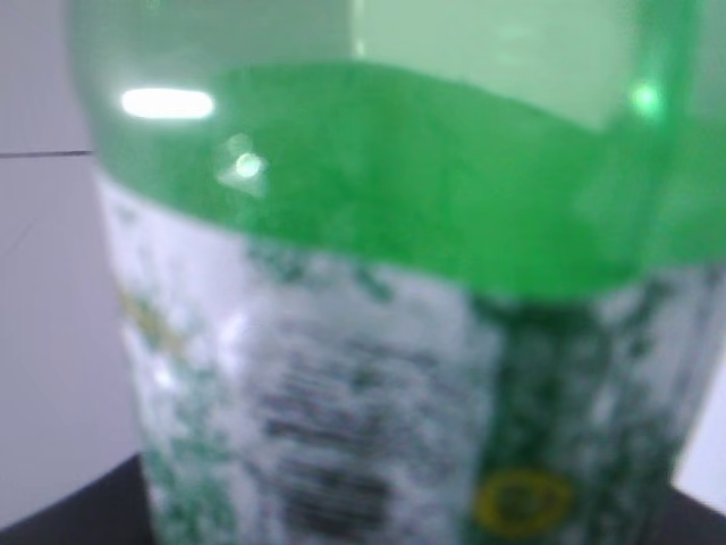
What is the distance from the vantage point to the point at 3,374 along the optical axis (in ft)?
1.453

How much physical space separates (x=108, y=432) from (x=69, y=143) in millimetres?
242

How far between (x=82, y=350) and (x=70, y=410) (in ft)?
0.186

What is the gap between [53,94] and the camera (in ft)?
1.248

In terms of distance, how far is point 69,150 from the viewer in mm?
394

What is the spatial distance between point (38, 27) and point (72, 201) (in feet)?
0.384

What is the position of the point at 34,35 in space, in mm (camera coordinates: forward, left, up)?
(366, 217, 144)

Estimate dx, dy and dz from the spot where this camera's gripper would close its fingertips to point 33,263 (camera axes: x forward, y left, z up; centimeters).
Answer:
(29.8, 25.1, 2.7)

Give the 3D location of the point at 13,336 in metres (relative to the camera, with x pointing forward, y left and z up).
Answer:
(0.434, 0.274, -0.062)

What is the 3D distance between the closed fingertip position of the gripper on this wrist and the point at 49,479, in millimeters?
480

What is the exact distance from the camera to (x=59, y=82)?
0.378 meters

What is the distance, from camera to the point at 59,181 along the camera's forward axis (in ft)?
1.317

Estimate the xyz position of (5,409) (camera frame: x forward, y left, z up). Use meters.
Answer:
(0.453, 0.293, -0.123)

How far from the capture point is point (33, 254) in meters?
0.416

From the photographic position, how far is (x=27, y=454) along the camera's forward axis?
1.542ft

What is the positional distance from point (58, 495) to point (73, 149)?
304 mm

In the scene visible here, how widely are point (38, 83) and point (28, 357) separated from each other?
0.211m

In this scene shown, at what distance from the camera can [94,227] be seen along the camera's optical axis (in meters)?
0.417

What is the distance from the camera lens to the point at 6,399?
0.450 meters
